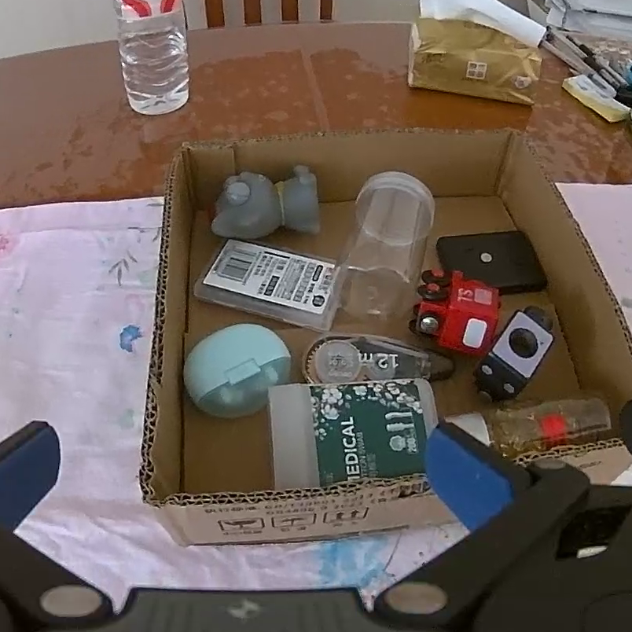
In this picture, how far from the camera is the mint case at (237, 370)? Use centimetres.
31.0 cm.
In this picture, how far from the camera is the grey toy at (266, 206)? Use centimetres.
37.0 cm.
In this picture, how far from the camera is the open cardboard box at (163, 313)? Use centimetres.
30.1 cm.
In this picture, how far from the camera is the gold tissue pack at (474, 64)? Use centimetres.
50.3 cm.
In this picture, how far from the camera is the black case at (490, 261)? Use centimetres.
36.9 cm.
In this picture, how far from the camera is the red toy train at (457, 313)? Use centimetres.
30.8 cm.
